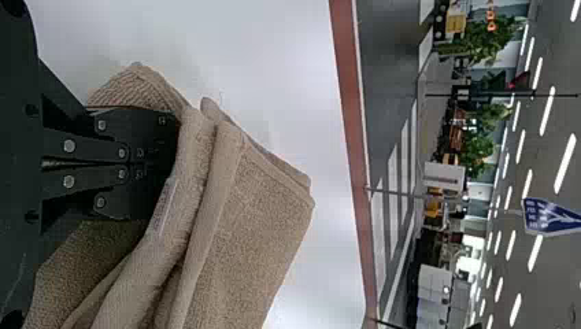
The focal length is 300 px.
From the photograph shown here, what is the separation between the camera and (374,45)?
3378mm

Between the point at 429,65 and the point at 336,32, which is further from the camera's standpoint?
the point at 429,65

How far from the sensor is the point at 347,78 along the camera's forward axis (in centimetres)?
274.0

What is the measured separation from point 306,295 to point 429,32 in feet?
26.86

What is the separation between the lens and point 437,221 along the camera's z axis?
858.3cm

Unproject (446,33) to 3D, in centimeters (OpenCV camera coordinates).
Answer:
(392.7, -328.1, 743.8)

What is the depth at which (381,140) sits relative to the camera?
411.9 centimetres

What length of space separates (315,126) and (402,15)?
4856mm

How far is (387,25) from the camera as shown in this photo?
375.3 cm

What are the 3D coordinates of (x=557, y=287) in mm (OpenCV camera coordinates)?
(4585, 2135, 5068)

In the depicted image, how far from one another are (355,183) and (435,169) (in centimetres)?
484.2

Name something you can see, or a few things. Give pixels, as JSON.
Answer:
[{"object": "small pale strip", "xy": [163, 206]}]

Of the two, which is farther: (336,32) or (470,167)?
(470,167)

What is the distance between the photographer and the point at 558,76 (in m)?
6.75

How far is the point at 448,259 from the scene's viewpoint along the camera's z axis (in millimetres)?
9130

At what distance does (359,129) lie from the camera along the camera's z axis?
126.57 inches

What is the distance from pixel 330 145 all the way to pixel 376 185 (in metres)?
3.76
